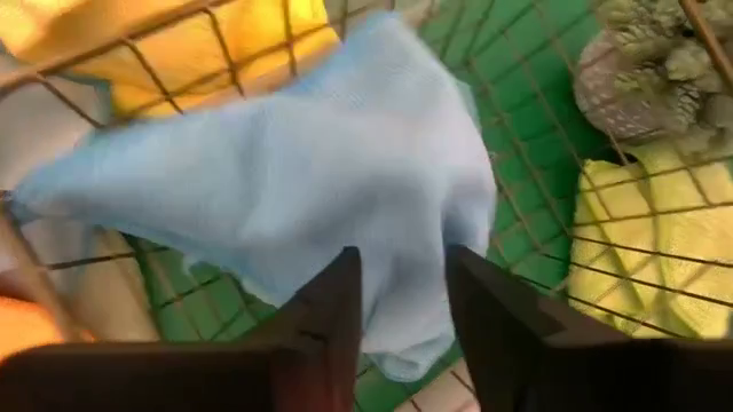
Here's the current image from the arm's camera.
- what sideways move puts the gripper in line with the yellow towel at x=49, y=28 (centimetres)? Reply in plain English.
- The TCP must translate sideways to align with the yellow towel at x=49, y=28, by 15.4 cm to the left.
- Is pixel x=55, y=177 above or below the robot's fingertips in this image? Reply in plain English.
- In the image, pixel x=55, y=177 is above the robot's fingertips.
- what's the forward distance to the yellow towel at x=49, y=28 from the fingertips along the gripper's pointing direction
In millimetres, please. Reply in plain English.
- Only counting the approach direction, the yellow towel at x=49, y=28 is forward of the fingertip plane by 89 mm.
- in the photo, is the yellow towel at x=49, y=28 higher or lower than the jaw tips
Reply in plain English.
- In the photo, the yellow towel at x=49, y=28 appears higher than the jaw tips.
